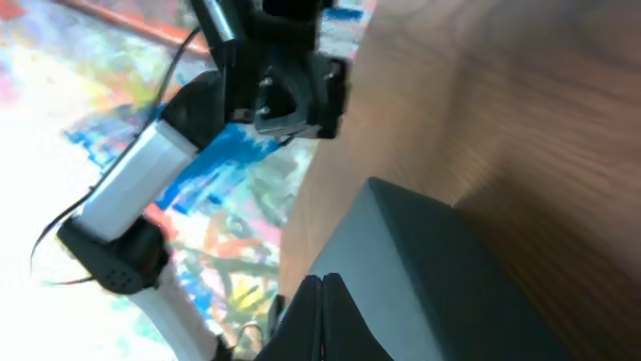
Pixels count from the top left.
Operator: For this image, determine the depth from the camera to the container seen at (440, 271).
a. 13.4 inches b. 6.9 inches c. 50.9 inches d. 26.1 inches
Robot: b
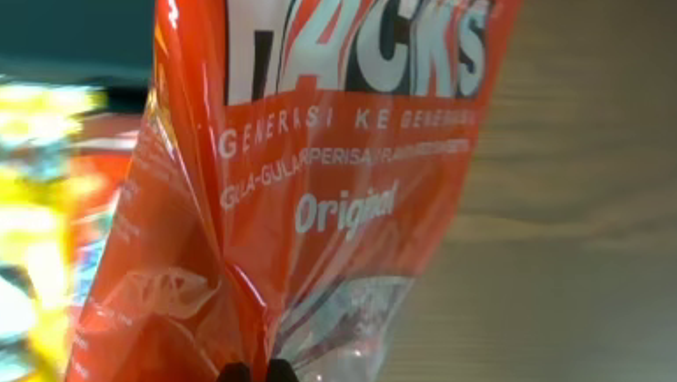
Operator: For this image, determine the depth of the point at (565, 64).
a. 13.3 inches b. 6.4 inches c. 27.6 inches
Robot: a
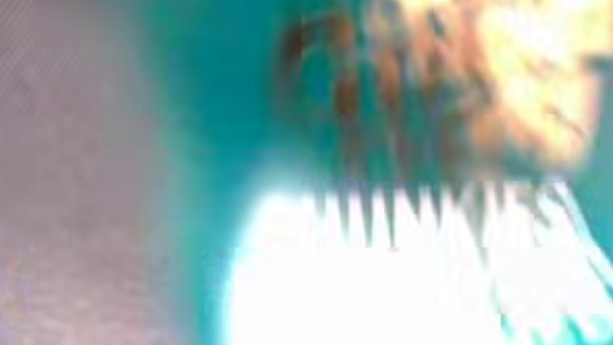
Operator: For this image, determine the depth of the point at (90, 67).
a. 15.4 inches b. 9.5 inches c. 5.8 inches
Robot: c
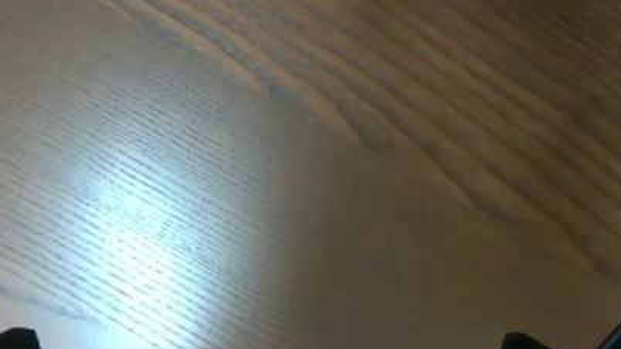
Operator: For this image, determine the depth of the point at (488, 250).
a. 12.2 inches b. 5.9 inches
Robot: a
